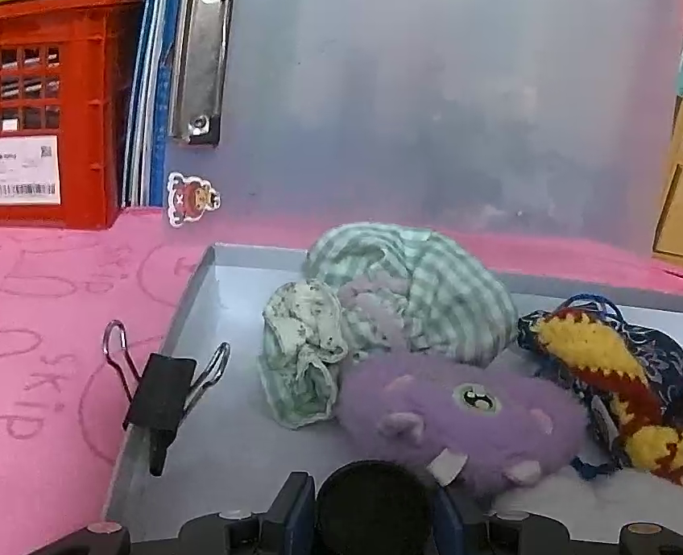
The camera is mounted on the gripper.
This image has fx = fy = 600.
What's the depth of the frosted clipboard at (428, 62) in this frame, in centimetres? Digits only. 34.1
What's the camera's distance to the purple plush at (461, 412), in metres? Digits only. 0.166
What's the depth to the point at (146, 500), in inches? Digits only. 6.0
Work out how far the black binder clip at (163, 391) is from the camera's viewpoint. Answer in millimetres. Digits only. 167
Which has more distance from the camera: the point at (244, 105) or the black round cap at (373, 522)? point at (244, 105)
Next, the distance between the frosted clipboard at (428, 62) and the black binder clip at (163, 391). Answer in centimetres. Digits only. 25.8
